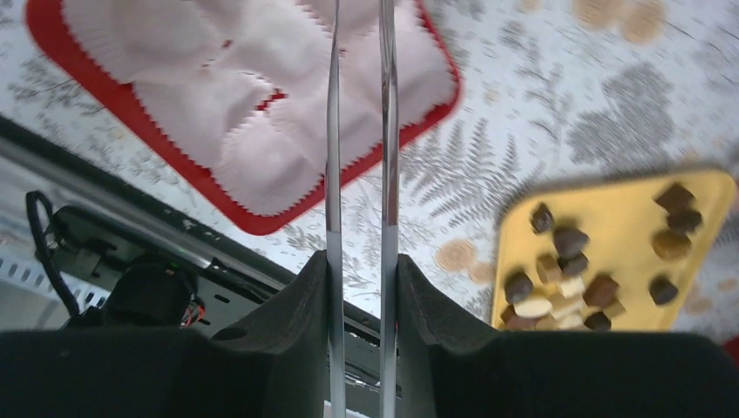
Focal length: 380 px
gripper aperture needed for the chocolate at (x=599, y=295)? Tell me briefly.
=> The width of the chocolate at (x=599, y=295) is 4 cm.
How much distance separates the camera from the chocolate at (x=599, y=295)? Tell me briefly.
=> The camera depth at the chocolate at (x=599, y=295) is 40 cm.
